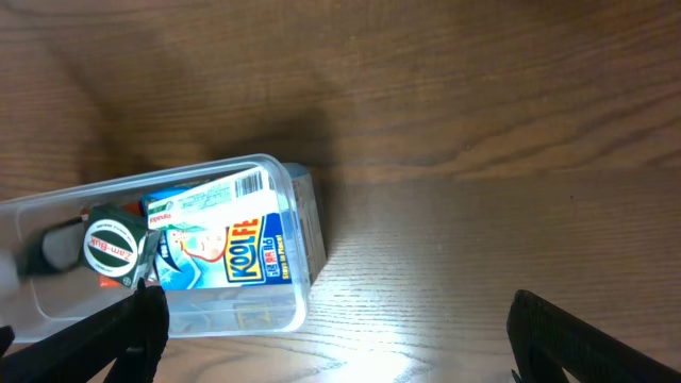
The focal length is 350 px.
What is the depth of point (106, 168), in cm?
39.0
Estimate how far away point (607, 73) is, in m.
0.268
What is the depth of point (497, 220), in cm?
30.1
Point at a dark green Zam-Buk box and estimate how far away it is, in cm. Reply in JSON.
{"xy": [119, 244], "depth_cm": 32.1}
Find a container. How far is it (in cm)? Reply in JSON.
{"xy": [60, 298], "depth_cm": 36.7}
